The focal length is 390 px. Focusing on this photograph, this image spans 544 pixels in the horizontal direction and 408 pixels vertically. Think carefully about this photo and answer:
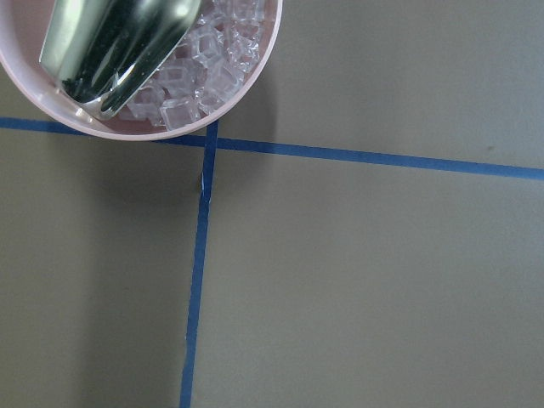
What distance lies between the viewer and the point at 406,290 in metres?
0.364

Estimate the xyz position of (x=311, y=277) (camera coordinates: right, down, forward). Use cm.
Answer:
(3.5, 6.9, 36.1)

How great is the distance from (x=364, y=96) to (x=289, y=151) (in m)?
0.086

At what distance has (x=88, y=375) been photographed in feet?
1.159

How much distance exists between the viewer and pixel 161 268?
0.356 meters

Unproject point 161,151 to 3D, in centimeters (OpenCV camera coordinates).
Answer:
(-10.2, -4.6, 35.6)

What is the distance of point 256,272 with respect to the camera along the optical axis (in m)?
0.359

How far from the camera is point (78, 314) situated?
1.159 feet

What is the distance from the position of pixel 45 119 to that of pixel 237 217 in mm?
194

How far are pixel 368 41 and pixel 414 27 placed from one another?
0.149 feet

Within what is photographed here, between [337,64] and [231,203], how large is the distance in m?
0.161

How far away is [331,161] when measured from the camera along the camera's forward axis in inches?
14.23

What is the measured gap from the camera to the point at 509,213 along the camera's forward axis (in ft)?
1.210

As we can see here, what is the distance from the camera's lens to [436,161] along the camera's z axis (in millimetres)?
365

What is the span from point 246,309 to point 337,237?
10.6 cm

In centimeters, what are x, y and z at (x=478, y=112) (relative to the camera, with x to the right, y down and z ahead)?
(19.2, -8.5, 36.8)

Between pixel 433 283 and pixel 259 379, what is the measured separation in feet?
0.602

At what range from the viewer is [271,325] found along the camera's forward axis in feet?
1.180
